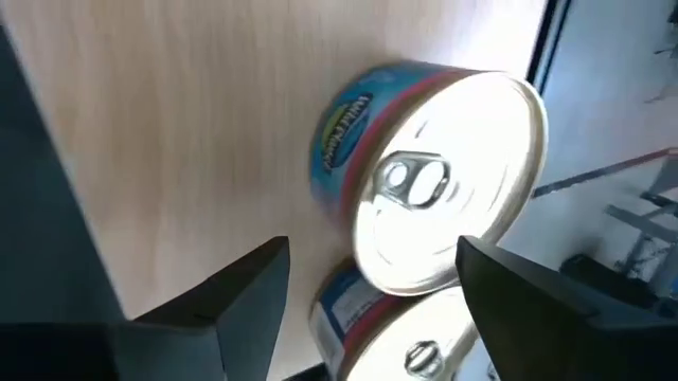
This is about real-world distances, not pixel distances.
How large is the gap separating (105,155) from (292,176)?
0.203 ft

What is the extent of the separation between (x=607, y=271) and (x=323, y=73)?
3315 mm

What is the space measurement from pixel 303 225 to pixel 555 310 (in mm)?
104

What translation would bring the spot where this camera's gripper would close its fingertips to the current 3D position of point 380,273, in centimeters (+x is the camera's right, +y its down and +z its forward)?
(0.2, 1.2, 1.7)

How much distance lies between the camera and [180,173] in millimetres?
115

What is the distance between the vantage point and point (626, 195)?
267.2 centimetres

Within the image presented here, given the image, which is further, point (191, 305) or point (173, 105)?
point (173, 105)

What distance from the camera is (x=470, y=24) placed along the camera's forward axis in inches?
5.80

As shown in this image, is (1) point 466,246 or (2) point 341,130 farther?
(2) point 341,130

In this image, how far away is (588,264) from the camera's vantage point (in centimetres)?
274.8

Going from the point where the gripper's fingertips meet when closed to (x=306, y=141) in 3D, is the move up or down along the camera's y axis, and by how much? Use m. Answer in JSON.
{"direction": "up", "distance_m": 0.038}

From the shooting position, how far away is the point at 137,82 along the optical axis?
0.321 feet

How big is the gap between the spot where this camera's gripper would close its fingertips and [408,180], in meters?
0.026

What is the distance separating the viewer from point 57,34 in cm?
8.6

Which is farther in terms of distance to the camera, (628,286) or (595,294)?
(628,286)

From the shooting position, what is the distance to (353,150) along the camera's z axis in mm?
113

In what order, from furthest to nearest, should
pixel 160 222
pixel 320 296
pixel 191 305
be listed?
pixel 320 296 > pixel 160 222 > pixel 191 305

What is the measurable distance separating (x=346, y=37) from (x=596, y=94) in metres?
2.279

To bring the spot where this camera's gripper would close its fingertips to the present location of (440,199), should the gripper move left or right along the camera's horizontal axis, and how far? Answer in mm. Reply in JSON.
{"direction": "right", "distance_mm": 25}

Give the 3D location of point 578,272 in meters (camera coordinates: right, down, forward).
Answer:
(1.825, 0.636, 2.678)

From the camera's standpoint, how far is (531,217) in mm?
2102

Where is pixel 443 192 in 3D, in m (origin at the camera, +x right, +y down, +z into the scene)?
(0.036, 0.000, 0.129)

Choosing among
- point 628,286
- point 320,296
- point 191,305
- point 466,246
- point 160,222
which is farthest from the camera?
point 628,286

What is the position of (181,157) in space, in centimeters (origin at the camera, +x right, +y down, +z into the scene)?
(-5.4, -1.1, 11.3)

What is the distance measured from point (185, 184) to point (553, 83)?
194.6 centimetres

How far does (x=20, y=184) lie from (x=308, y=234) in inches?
3.82

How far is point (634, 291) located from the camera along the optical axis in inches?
97.78
